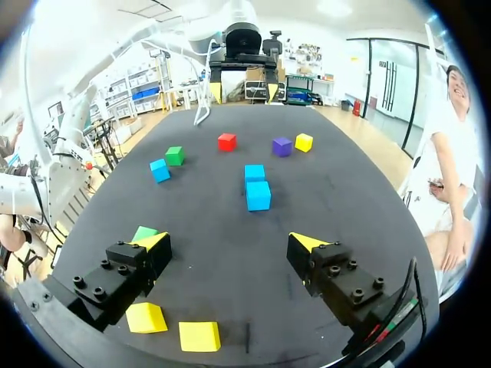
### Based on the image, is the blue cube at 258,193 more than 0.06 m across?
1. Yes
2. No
2.

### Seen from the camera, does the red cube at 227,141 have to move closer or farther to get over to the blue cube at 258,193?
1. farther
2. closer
2.

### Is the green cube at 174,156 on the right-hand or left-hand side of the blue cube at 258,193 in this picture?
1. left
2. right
1.

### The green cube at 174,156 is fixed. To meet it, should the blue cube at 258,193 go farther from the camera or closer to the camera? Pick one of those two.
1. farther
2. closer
1.

